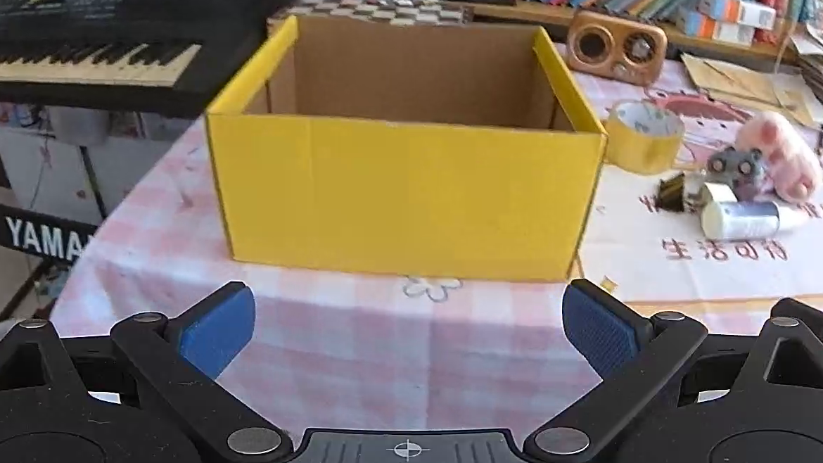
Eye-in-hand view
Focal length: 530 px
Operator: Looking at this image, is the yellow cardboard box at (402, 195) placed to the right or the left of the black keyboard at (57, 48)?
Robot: Right.
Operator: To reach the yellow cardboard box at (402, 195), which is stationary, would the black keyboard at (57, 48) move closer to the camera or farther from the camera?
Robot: Closer.
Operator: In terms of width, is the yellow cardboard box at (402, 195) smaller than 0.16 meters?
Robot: Nope.
